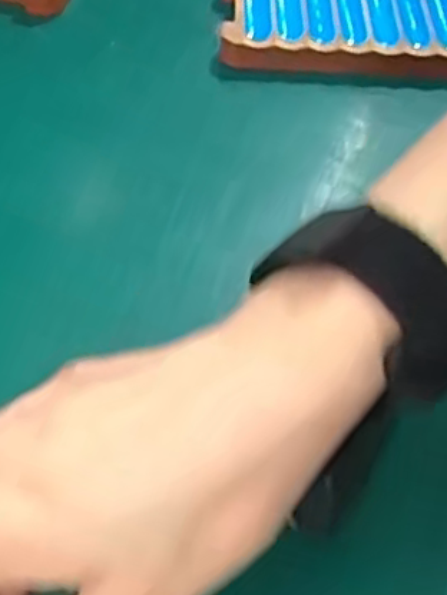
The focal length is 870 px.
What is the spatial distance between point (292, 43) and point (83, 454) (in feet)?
0.891

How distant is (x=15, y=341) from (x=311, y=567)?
130 millimetres

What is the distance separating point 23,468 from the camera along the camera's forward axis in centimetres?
20.8

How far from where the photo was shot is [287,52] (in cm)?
41.4

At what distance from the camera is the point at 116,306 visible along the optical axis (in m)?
0.324

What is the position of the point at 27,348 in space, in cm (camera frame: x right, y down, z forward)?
(-6.9, 1.7, 31.0)

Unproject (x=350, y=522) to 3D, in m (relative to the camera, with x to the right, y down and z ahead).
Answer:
(0.036, 0.064, 0.254)

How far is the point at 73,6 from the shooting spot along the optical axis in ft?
1.432

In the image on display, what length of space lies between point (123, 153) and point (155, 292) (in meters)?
0.081

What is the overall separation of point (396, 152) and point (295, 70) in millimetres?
70

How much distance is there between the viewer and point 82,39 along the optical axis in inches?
16.75

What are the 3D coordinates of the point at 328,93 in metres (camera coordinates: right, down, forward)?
(0.051, -0.099, 0.412)

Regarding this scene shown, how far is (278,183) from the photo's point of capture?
14.62 inches

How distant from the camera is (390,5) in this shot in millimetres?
458

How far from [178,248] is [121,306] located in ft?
0.124

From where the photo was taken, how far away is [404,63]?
416 mm

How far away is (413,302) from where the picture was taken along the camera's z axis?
0.212 metres

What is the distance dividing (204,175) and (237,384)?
0.191 meters
